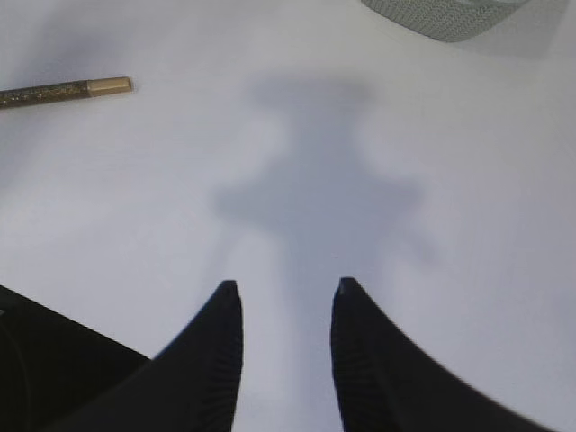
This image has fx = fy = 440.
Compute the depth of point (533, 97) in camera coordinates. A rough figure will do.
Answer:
Estimated at 41 centimeters.
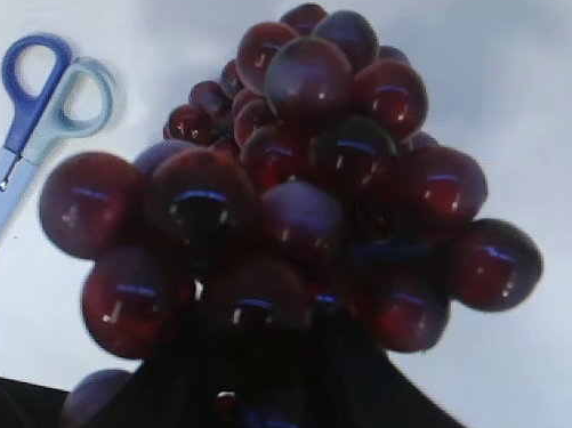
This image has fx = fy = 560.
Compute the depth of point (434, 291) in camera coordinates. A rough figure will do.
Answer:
Estimated at 10 centimeters.
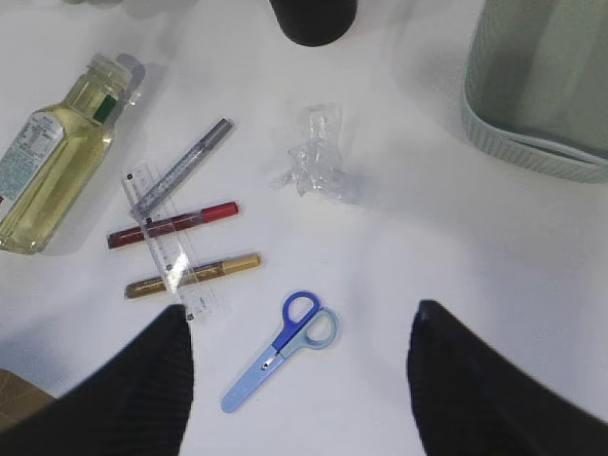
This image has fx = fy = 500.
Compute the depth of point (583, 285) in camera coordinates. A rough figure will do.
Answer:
Estimated at 41 centimeters.
